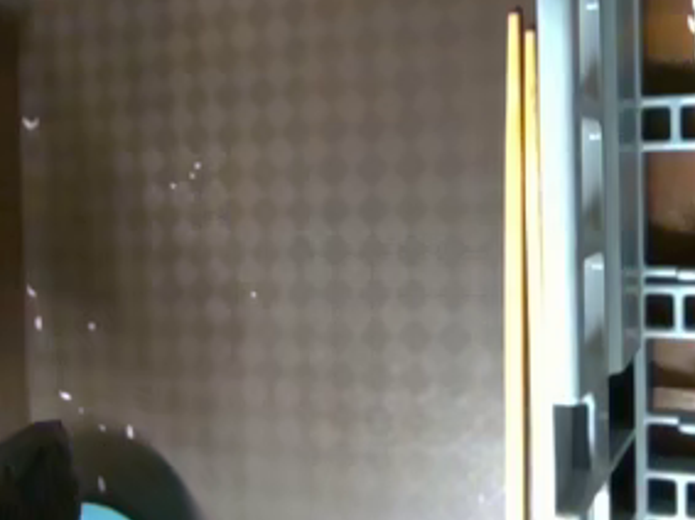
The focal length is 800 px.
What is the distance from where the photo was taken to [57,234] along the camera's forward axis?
1.375 ft

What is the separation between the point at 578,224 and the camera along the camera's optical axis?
0.205 meters

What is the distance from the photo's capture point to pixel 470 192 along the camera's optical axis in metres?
0.315

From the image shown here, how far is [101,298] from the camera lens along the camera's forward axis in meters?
0.409

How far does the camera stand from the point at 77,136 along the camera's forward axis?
408 mm

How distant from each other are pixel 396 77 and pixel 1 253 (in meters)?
0.234

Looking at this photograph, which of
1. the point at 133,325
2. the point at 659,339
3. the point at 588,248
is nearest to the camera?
the point at 588,248

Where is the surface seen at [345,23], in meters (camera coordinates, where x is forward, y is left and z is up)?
(0.335, 0.000, 0.101)

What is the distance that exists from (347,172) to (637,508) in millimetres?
174

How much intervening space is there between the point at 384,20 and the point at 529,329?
0.140 m

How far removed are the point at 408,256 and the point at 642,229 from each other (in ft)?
0.319

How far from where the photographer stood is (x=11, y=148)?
425 mm

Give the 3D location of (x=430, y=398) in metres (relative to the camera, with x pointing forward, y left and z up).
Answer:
(0.332, -0.035, -0.057)

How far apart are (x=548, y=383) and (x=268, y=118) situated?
19.5 cm

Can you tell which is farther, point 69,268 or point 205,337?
point 69,268

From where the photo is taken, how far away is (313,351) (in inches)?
14.04

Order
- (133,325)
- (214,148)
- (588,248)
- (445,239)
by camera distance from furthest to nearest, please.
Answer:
(133,325), (214,148), (445,239), (588,248)

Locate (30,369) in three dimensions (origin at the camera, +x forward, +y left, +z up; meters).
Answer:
(0.436, 0.158, -0.054)

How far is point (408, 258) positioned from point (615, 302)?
10.8 centimetres

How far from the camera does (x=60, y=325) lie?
423 mm

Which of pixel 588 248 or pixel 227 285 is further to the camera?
pixel 227 285

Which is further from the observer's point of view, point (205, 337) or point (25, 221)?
point (25, 221)

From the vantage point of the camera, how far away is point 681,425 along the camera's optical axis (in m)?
0.275
